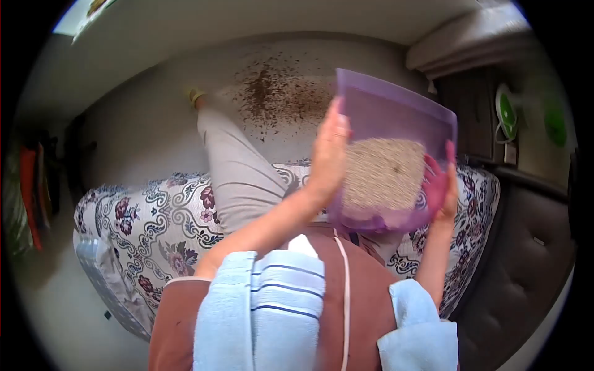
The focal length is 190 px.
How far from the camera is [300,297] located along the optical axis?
15.1 centimetres

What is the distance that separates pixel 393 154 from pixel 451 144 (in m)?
0.131

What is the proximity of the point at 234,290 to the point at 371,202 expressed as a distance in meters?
0.274

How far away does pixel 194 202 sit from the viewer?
0.484 meters

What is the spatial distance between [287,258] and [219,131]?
39.7 centimetres

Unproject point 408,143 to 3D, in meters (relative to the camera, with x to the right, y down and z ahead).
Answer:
(0.215, -0.098, 0.296)

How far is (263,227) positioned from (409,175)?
278 mm

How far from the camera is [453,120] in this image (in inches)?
9.68

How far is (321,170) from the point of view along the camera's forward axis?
0.237m

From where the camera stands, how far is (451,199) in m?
0.261

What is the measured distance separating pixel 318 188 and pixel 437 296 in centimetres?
33.4

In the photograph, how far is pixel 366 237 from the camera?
0.395 m

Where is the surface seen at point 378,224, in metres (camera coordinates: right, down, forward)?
(0.162, 0.053, 0.329)

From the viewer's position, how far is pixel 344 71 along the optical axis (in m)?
0.227

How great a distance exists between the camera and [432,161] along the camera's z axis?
0.306m

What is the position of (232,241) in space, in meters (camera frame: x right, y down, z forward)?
(-0.091, 0.069, 0.273)

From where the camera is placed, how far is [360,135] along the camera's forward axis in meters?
0.296
